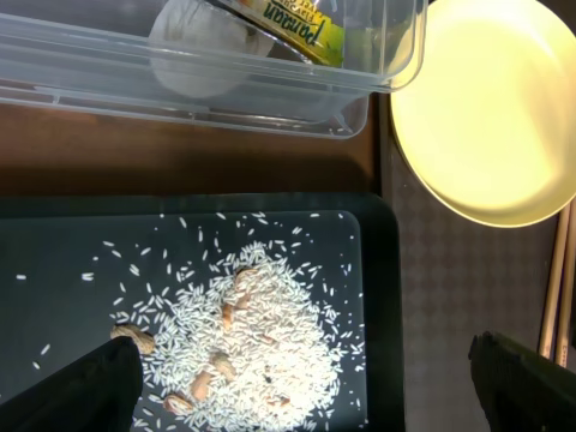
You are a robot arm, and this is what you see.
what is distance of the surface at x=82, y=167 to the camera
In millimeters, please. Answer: It's about 252 millimeters away.
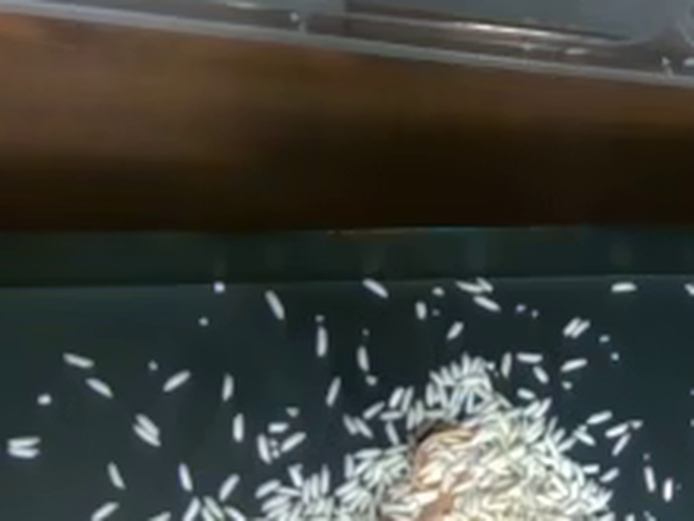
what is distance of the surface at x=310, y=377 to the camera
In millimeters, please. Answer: It's about 264 millimeters away.
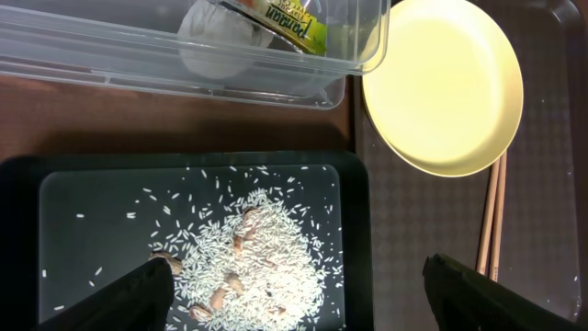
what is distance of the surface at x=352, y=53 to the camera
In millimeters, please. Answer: It's about 214 millimeters away.
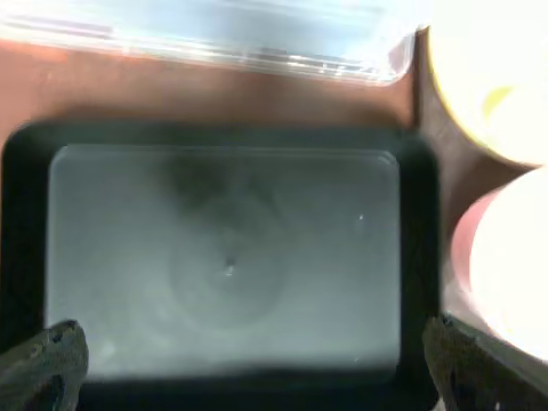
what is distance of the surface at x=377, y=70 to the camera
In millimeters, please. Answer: It's about 277 millimeters away.
